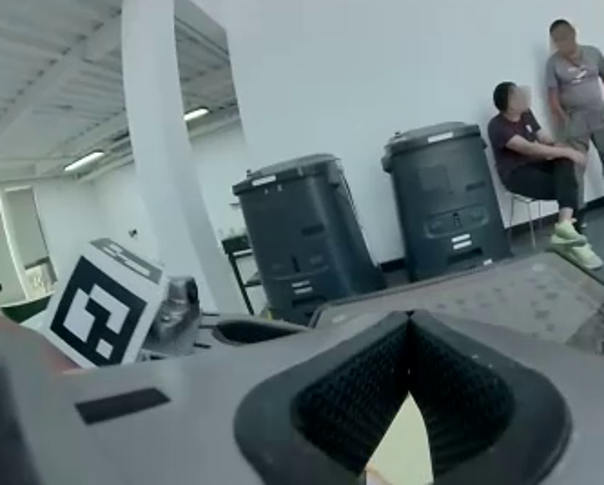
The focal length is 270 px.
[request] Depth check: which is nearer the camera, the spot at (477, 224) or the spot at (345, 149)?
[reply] spot at (477, 224)
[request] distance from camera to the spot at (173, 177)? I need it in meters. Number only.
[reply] 1.45
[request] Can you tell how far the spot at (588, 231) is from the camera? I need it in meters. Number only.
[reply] 1.32
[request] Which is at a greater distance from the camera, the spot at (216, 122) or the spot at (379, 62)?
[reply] spot at (216, 122)
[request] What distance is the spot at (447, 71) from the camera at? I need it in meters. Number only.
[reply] 1.59
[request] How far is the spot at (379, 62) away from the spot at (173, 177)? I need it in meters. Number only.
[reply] 1.59
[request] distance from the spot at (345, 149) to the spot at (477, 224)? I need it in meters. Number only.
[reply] 1.15
